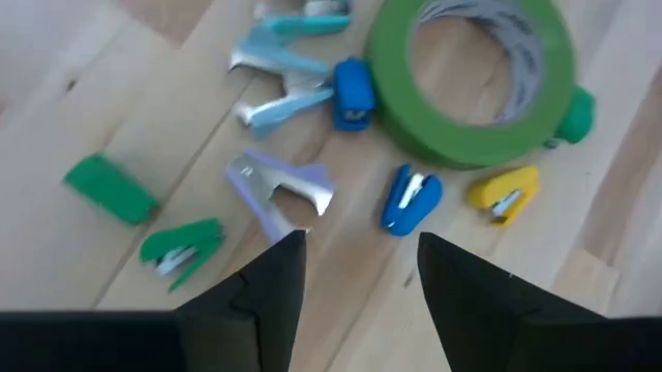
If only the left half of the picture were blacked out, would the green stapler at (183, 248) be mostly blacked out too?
Yes.
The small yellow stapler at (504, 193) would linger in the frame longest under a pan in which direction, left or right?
Right.
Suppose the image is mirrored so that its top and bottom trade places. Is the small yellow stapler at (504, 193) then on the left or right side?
Right.
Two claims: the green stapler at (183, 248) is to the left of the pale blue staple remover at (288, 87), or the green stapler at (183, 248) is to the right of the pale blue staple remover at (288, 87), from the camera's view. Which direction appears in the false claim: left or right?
Right.
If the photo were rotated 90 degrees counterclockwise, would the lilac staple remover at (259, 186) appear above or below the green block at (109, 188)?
Above.
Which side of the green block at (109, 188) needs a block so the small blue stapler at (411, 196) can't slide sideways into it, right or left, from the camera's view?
Right.
